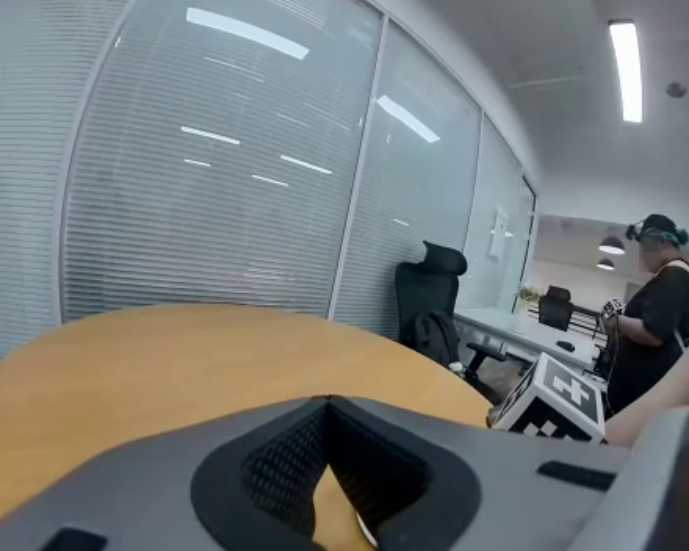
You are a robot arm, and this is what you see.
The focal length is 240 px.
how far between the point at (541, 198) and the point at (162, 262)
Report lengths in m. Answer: Roughly 4.024 m
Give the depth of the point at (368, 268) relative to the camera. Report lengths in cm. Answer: Roughly 117.0 cm
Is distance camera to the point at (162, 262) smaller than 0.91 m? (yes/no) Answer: Yes
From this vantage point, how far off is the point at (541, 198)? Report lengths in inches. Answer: Roughly 106.2 in
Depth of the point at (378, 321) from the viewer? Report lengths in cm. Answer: Roughly 128.7 cm
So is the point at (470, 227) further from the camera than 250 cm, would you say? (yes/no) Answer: No
